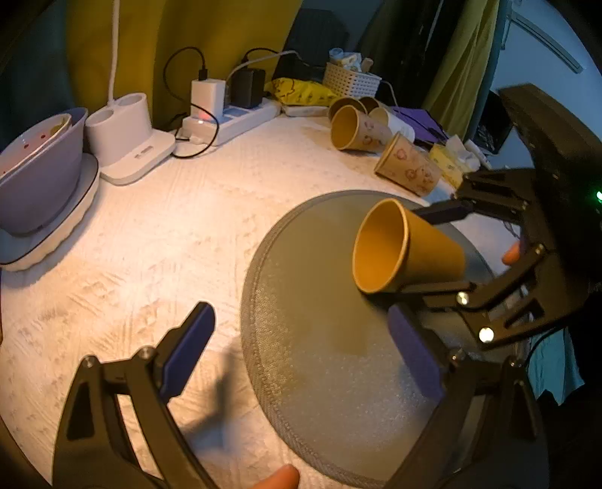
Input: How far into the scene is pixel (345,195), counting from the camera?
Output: Approx. 256 mm.
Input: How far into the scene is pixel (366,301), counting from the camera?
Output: Approx. 172 mm.
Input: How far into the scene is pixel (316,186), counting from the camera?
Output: Approx. 259 mm.
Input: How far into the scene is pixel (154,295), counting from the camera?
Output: Approx. 136 mm.
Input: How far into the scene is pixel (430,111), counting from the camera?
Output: Approx. 861 mm.
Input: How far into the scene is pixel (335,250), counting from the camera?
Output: Approx. 199 mm.
